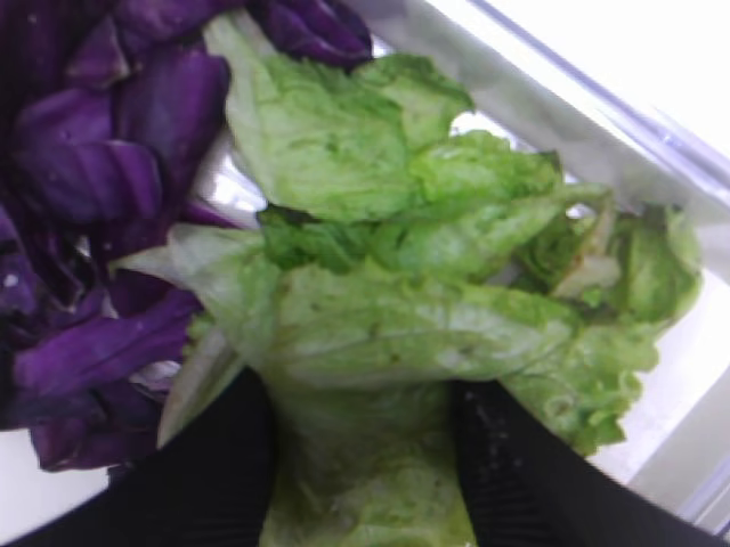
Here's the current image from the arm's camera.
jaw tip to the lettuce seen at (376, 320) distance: 3.8 centimeters.
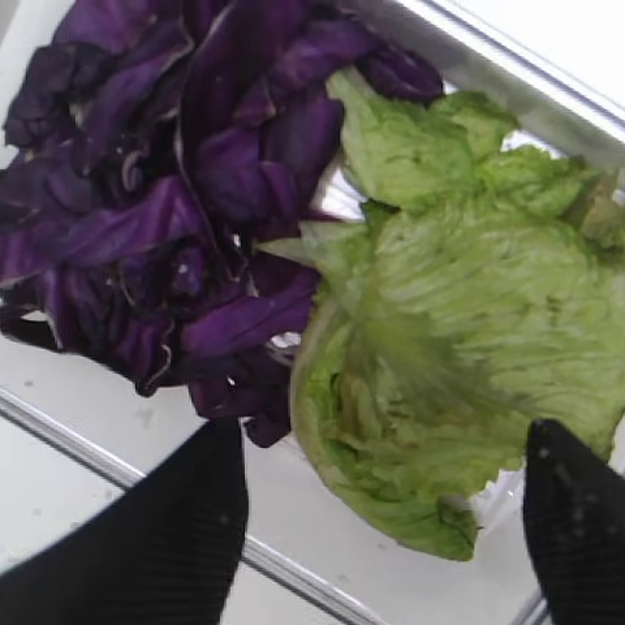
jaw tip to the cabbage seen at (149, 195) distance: 10.2 centimeters.
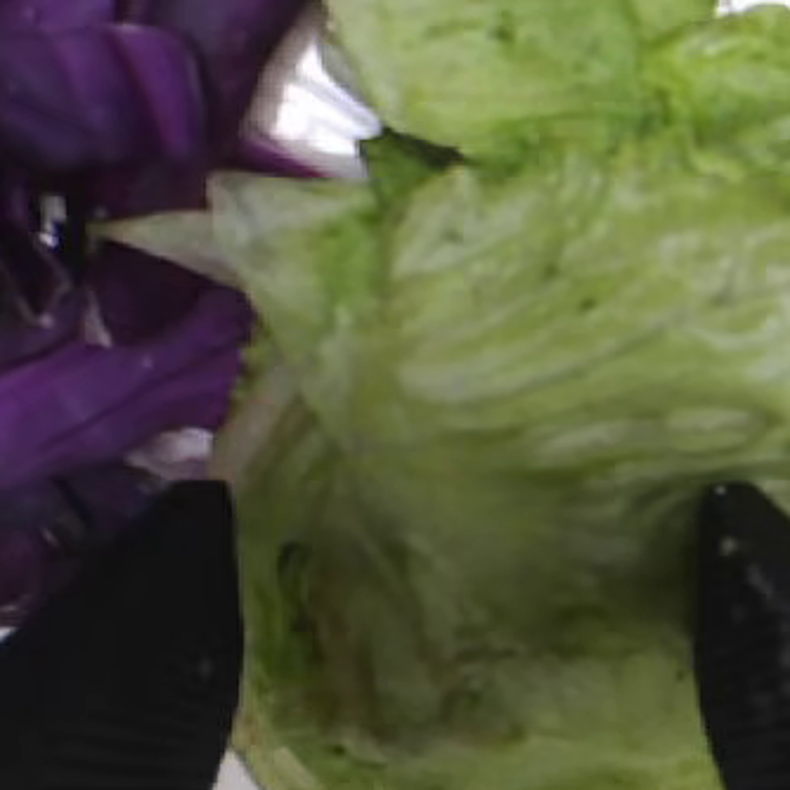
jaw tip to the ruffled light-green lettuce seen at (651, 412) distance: 2.6 centimeters.
